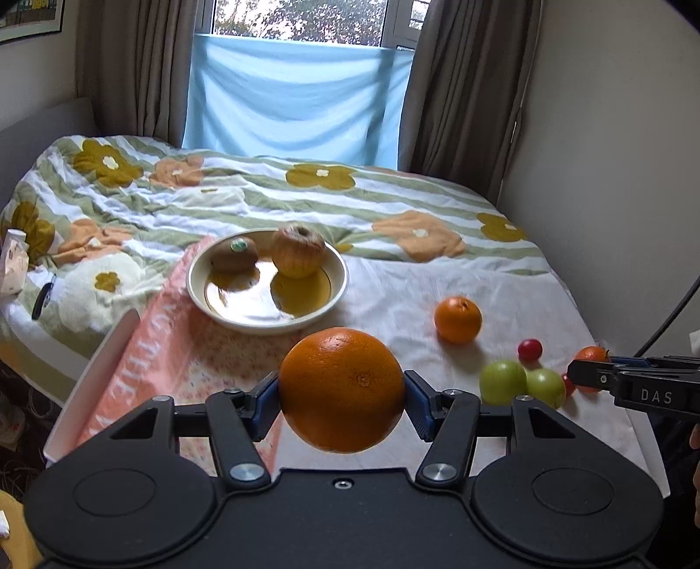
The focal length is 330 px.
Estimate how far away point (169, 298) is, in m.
0.362
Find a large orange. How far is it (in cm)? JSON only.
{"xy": [341, 390], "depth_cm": 11.7}
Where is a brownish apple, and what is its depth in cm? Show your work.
Location: (299, 256)
Edges: (271, 252), (325, 252)
Span in pixels = 325 - 271 = 54 px
Physical span ~ 6.8 cm
Depth = focal length * physical span / span in pixels = 330 * 6.8 / 54 = 41.6 cm
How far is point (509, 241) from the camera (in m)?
0.993
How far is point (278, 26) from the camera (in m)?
1.133
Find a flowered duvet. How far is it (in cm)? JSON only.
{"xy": [263, 193], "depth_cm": 103.0}
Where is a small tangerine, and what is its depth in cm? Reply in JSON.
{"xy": [591, 353], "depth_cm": 19.0}
